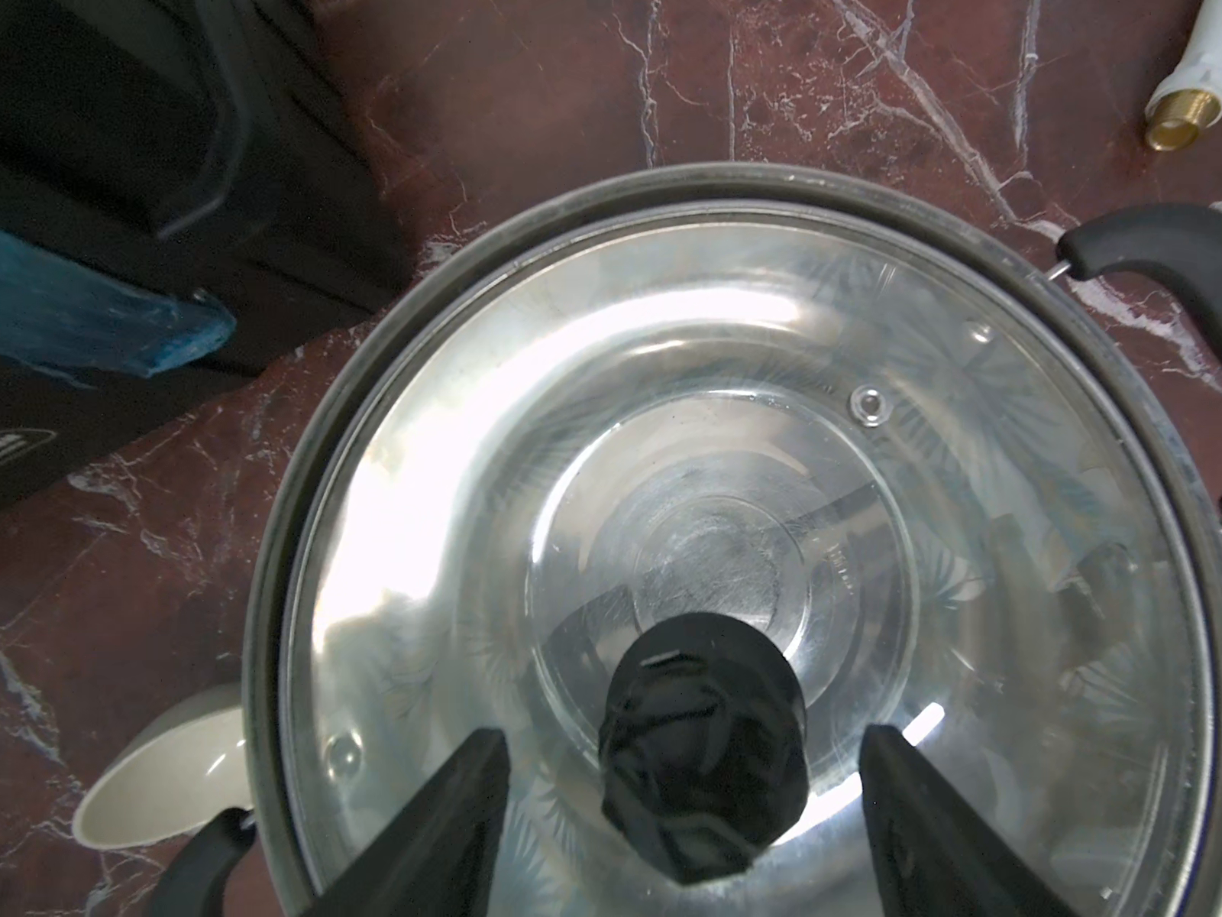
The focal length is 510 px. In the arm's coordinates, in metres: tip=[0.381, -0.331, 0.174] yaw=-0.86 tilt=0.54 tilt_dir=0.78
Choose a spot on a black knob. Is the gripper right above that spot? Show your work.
Black knob: at (699, 762)
Spot straight below the gripper: (683, 746)
Error right in the image ≈ 0.003 m
Error up in the image ≈ 0.000 m
Image right, in the arm's axes = (cos(yaw), sin(yaw)) = (cos(-0.86), sin(-0.86)) = (0.652, -0.758)
Image up, in the arm's axes = (-sin(yaw), cos(yaw)) = (0.758, 0.652)
Move = error right × image right + error up × image up = 0.003 × (0.652, -0.758) + 0.000 × (0.758, 0.652) = (0.002, -0.002) m
New position = tip + move = (0.381, -0.331) + (0.002, -0.002) = (0.383, -0.333) m
Distance to move = √(0.002² + (-0.002)²) = 0.003 m
Lined up (within 0.02 m)? 0.003 < 0.02, so yes
